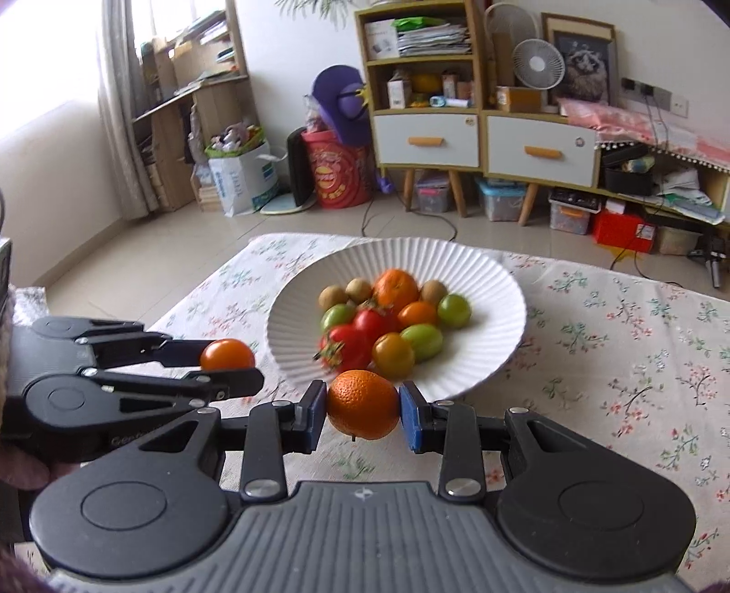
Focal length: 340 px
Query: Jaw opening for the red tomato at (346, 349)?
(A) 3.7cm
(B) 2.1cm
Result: (A)
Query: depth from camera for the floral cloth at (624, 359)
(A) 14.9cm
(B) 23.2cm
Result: (B)
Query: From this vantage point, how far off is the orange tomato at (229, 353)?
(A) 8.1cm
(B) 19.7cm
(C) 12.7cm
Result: (B)
